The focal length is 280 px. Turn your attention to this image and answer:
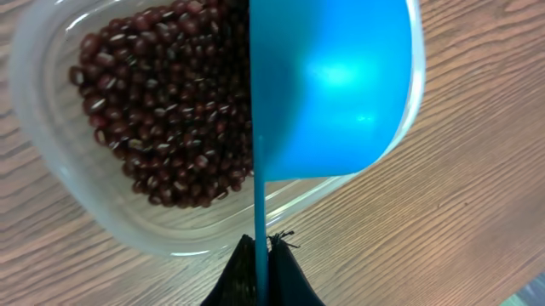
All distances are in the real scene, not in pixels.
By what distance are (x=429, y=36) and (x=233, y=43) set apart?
170 mm

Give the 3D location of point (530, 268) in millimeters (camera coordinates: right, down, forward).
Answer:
(392, 175, 412)

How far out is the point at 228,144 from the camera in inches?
5.89

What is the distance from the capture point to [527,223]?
1.206 ft

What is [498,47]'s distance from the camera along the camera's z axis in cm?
24.9

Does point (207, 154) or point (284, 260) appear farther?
point (207, 154)

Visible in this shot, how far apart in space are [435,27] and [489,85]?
0.094m

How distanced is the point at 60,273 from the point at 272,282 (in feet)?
0.585

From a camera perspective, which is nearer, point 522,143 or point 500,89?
point 500,89

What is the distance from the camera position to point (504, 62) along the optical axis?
258 mm

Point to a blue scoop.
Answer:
[328,85]

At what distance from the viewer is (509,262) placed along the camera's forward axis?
38.4cm

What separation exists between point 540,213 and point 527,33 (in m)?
0.259

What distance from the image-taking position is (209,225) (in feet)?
0.669

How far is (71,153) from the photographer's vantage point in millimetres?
158

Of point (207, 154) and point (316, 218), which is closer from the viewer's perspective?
point (207, 154)

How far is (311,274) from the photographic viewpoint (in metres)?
0.257

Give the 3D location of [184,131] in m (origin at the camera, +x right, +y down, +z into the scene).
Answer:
(-0.042, -0.010, 0.136)
